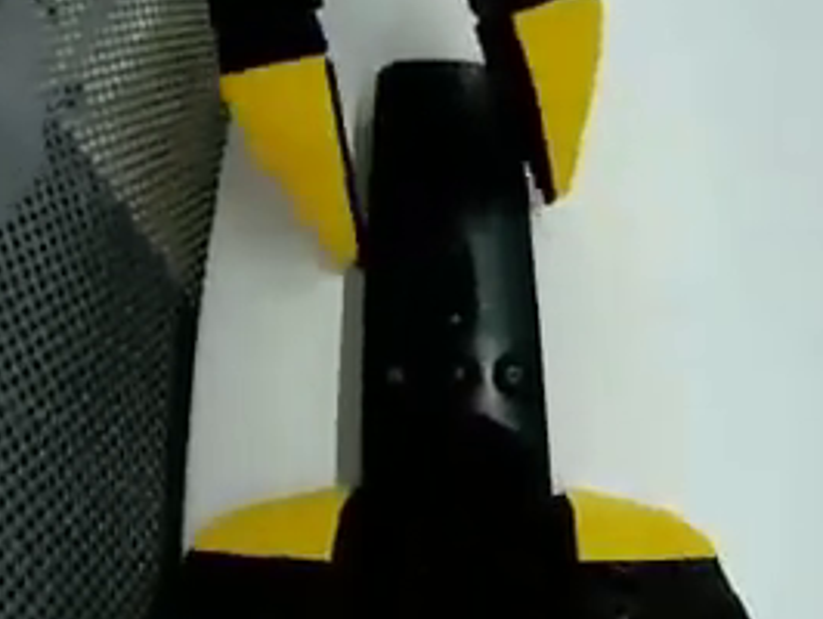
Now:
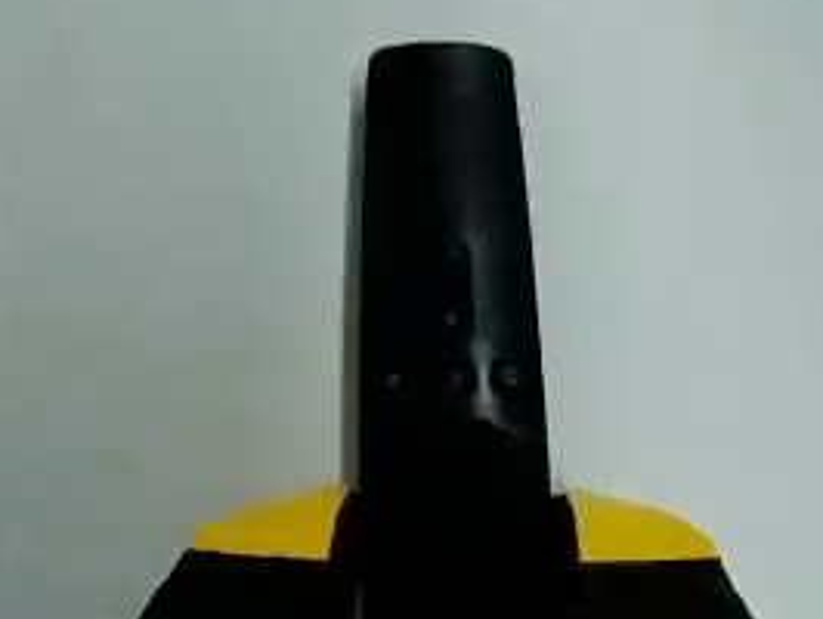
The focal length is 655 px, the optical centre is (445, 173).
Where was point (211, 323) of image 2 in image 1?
[672, 285]
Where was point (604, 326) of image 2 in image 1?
out of view
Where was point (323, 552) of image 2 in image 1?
on the gripper
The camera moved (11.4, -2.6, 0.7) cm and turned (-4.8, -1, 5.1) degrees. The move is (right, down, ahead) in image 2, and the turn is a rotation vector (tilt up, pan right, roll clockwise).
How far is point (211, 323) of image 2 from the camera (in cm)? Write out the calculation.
Same point in image 1: (672, 285)
Lens distortion: too large to triangulate
Estimated depth ≈ 14.4 cm
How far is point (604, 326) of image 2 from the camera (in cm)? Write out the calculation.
Same point in image 1: out of view, so can't triangulate
Estimated depth ≈ 14.1 cm
